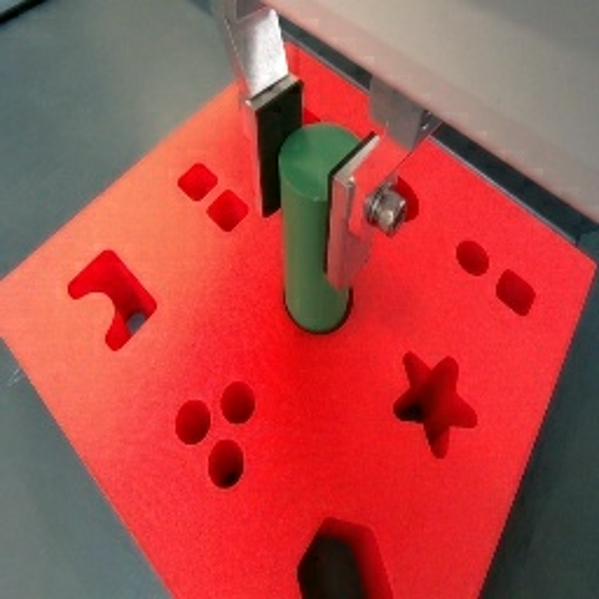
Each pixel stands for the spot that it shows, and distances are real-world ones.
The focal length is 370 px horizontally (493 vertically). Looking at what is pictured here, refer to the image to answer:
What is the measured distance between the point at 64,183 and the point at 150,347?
0.556ft

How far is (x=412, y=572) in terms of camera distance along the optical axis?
13.9 centimetres

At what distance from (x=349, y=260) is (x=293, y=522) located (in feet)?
0.262

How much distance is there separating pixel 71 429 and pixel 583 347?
0.273 meters

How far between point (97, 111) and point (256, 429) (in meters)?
0.265

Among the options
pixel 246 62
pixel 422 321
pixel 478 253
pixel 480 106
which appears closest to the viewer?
pixel 480 106

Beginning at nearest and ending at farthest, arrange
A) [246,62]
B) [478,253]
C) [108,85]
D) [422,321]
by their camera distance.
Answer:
[246,62], [422,321], [478,253], [108,85]

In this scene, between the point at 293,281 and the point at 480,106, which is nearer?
the point at 480,106

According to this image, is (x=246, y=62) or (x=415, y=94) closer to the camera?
(x=415, y=94)

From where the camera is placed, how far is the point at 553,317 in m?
0.186

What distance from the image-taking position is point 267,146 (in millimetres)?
135

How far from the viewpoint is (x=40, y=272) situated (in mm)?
182

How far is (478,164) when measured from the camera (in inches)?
11.50

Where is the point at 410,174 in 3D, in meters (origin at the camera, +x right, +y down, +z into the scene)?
(0.072, -0.057, 0.221)

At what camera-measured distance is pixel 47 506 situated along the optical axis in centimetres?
18.7

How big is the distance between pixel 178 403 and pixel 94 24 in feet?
1.103

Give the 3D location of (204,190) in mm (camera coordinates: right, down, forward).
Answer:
(-54, -50, 225)

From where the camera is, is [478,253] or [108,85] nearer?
[478,253]

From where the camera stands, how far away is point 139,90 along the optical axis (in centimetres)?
31.8

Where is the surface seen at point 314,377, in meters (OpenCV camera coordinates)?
(0.010, 0.027, 0.167)

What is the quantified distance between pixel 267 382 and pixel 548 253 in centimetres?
16.6

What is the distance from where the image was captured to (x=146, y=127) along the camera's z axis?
30.0 centimetres

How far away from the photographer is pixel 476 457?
0.514 ft
